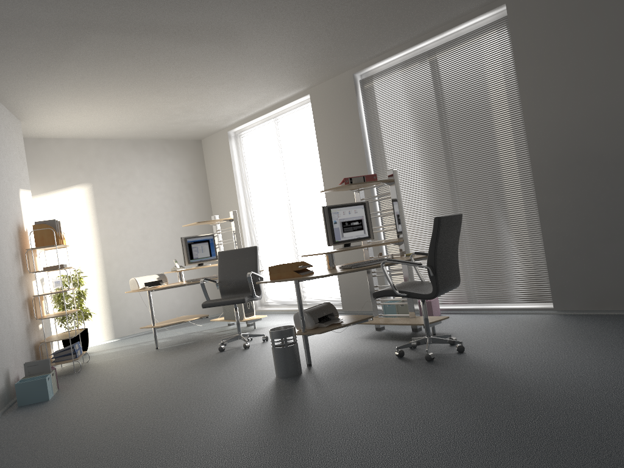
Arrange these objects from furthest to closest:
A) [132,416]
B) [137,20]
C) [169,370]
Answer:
[169,370] → [137,20] → [132,416]

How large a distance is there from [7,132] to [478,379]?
17.9ft

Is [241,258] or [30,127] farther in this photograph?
[30,127]

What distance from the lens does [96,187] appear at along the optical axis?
7951 mm

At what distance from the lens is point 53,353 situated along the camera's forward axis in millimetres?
5922

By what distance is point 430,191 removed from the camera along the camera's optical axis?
5973mm

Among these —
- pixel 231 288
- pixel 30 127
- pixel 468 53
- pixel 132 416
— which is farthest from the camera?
pixel 30 127

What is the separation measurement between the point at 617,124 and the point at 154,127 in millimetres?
5967

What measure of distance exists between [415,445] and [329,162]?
488 cm

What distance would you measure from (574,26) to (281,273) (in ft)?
10.7

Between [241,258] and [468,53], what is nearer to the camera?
[468,53]

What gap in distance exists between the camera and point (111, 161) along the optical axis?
815cm

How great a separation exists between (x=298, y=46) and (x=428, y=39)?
140cm

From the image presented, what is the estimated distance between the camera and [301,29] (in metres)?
5.09

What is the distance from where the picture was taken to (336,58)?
6080 mm

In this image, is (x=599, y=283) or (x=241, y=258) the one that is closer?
(x=599, y=283)

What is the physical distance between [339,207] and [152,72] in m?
2.46

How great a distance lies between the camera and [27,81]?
5.35 m

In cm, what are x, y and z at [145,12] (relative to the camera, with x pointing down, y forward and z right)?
(-175, 427, -131)

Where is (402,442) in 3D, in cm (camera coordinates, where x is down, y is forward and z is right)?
(99, 257, 43)

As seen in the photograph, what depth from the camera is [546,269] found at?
5096 mm

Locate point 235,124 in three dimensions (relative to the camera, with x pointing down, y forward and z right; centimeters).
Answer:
(-171, 844, -119)

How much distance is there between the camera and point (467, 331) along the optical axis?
4.83m
